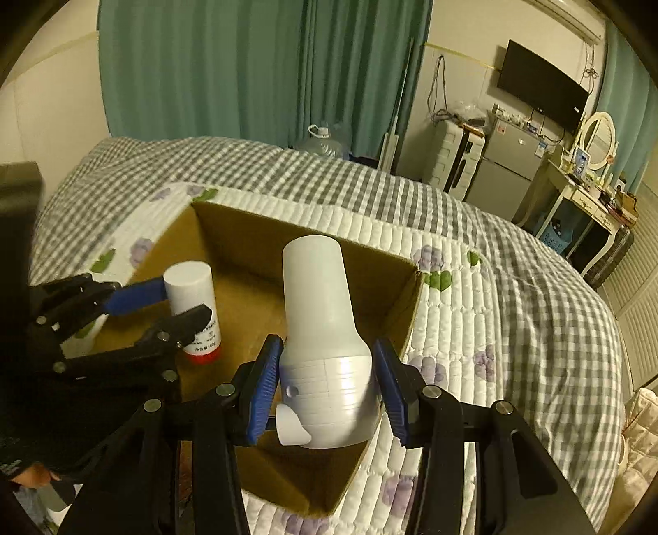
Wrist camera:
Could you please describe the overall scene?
The scene is a bedroom, with a checked cover and a quilted floral mat on the bed beneath an open cardboard box. Black grippers with blue pads are working with white containers at the box. Green curtains, a wall-mounted screen, a small refrigerator, a suitcase and a dressing table with an oval mirror are visible in the background.
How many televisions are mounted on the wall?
One television.
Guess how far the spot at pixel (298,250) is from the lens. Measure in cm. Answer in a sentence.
The picture puts the spot at pixel (298,250) at a depth of 12.4 cm.
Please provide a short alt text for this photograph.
A black gripper with blue pads holds a white plastic item above an open cardboard box on a bed.
